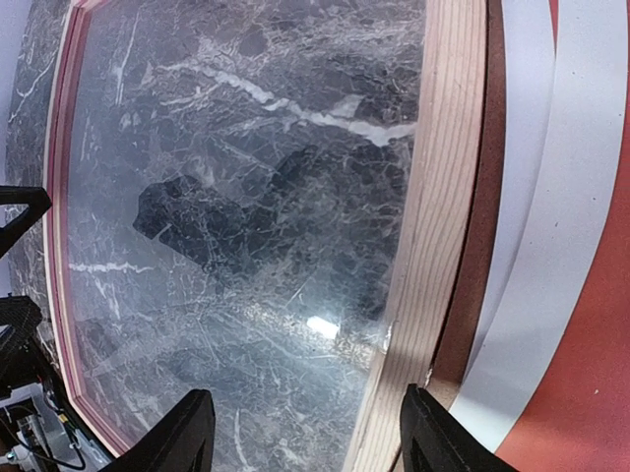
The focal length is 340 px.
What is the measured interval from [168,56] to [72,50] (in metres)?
0.16

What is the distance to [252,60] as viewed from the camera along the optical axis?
0.448 ft

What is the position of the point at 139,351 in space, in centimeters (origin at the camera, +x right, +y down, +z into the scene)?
(-11.9, 8.2, 21.2)

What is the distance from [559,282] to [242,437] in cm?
17.4

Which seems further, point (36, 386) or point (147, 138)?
point (36, 386)

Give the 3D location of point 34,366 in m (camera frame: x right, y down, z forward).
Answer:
(-0.435, 0.208, 0.392)

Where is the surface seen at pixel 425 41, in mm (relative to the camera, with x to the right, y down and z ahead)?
(41, -68, 99)

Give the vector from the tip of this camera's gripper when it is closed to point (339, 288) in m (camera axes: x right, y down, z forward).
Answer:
(0.012, -0.032, 0.034)

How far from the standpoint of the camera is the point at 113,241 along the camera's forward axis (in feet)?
0.69

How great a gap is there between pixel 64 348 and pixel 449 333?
0.35 meters

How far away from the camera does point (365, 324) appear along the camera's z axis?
0.12m

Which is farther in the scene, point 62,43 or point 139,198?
point 62,43

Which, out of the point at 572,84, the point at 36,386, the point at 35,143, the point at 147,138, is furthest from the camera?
the point at 36,386

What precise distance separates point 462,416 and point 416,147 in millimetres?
96

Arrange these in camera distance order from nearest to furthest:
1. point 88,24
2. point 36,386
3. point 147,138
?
point 147,138 < point 88,24 < point 36,386

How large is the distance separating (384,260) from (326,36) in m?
0.09

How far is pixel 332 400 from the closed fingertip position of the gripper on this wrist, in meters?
0.05

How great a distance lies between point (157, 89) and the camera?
0.17 meters

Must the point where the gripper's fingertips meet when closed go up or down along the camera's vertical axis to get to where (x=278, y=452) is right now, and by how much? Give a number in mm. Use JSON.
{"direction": "down", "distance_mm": 64}

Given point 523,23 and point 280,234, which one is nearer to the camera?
point 523,23

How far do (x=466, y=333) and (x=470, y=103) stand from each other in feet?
0.24

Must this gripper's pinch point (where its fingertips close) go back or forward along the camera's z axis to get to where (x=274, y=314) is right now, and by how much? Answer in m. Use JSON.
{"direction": "forward", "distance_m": 0.051}

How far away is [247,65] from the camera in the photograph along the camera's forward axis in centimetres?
13.8

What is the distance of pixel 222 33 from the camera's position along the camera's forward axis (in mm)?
144

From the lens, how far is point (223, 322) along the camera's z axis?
0.16 m

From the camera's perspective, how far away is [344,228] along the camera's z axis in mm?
124

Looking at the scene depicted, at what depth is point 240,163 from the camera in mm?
145
